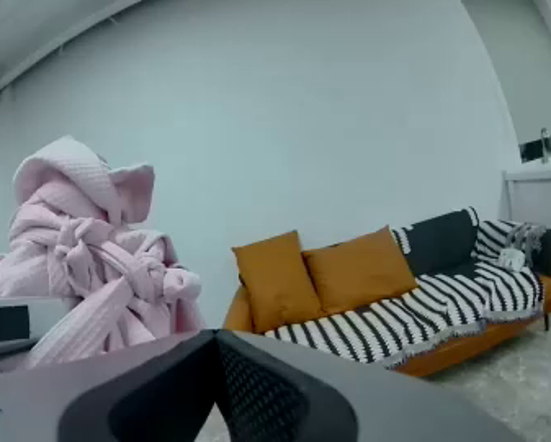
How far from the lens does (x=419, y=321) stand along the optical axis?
957 millimetres

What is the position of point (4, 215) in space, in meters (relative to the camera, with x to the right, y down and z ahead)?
(-2.116, -0.015, 1.240)

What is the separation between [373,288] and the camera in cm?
117.6

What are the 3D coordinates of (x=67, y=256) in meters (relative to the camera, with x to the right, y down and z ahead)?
(-0.133, 0.025, 0.125)

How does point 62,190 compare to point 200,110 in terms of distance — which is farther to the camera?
point 200,110

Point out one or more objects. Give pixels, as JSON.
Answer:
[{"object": "cloth", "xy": [90, 252]}]

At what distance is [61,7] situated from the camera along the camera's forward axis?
3.198 ft

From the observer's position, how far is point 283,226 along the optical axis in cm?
142.8

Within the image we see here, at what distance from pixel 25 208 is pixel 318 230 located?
1368mm

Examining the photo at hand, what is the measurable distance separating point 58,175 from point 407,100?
1710 millimetres

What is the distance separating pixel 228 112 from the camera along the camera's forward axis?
137.2 centimetres

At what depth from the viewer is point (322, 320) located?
1142mm

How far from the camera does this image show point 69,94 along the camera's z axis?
1341mm

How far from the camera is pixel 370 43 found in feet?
4.374

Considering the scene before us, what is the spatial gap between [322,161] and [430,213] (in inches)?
28.61

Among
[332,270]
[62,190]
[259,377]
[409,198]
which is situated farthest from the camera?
[409,198]

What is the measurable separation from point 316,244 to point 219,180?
0.670m

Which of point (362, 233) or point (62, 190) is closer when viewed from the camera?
point (62, 190)
